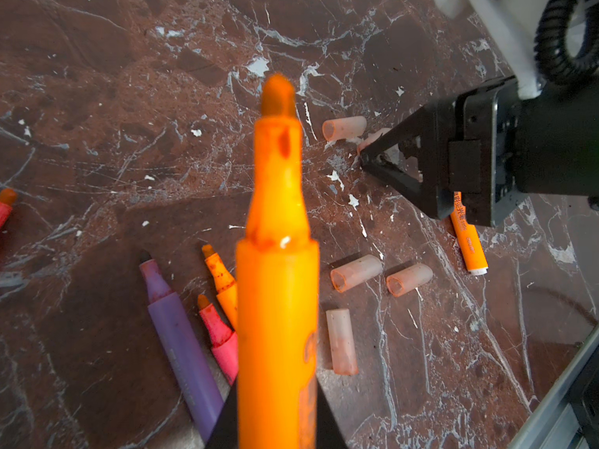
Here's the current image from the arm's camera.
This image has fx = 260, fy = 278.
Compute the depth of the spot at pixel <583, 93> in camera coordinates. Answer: Around 13.2 cm
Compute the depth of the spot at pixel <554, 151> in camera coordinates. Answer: Around 13.8 cm
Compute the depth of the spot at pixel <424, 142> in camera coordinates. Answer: Around 16.6 cm
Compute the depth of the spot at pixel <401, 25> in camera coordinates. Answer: Around 31.6 cm
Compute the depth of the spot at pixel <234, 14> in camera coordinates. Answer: Around 20.5 cm
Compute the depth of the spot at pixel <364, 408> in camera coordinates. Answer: Around 17.9 cm
